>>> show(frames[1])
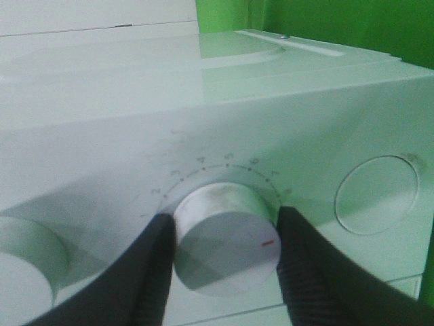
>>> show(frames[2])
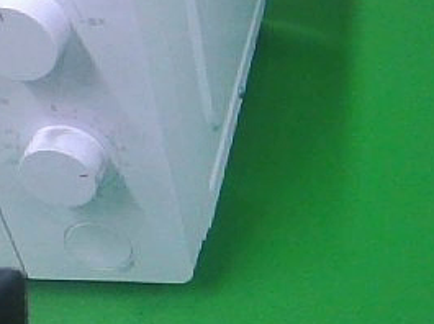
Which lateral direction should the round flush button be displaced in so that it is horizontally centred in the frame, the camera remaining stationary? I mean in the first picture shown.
Left.
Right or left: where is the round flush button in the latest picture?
Left.
